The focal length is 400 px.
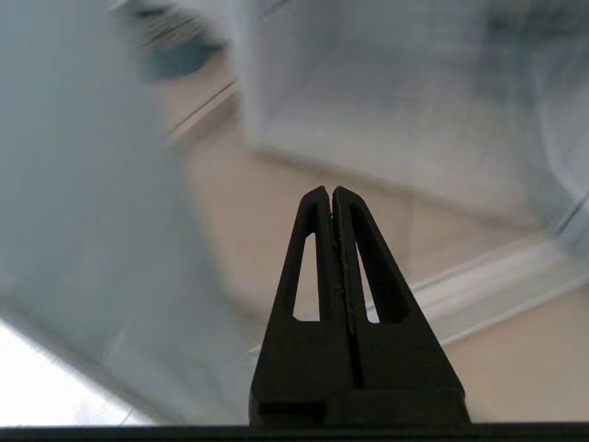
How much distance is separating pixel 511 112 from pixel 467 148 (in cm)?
7.6

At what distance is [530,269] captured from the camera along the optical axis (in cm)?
37.3

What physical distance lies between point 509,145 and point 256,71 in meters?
0.270

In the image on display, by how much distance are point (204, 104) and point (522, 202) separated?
386mm

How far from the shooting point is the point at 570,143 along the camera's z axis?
0.368 metres

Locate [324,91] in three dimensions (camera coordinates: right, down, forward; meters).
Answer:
(0.036, -0.156, 0.483)

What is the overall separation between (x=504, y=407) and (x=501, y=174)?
0.684ft

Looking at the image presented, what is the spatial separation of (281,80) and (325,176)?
120 mm

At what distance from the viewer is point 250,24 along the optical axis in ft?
1.270

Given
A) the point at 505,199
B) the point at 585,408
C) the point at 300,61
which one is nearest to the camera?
the point at 585,408

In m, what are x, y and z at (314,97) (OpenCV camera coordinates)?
(0.024, -0.146, 0.478)

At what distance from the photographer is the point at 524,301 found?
0.356 m

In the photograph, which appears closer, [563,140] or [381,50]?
[563,140]

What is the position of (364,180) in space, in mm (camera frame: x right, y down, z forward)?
(78, -45, 445)

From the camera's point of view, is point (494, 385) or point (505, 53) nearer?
point (494, 385)

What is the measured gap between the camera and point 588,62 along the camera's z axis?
375mm

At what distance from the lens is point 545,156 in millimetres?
391

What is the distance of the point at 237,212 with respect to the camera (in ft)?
1.449

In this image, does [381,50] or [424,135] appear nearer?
[424,135]

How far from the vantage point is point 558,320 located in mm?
344

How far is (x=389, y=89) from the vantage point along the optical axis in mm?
476

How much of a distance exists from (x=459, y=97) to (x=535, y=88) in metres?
0.077

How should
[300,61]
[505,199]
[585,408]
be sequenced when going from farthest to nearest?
[300,61]
[505,199]
[585,408]
